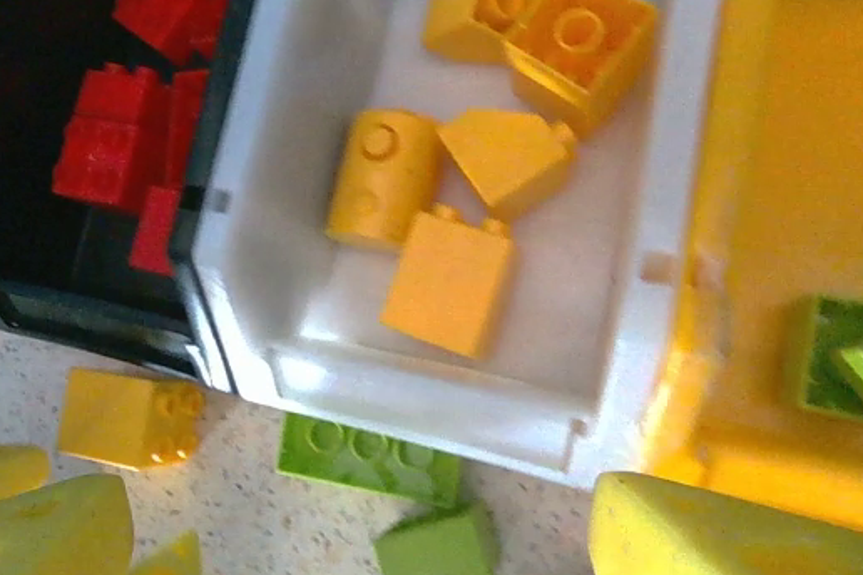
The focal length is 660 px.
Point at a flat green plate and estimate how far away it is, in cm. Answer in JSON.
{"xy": [368, 460], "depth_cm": 22.2}
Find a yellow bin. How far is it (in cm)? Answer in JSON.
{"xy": [800, 176], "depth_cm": 20.3}
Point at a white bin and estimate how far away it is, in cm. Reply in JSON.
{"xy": [313, 9], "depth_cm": 20.4}
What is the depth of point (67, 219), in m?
0.285
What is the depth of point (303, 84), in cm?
20.6
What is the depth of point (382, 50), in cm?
25.9
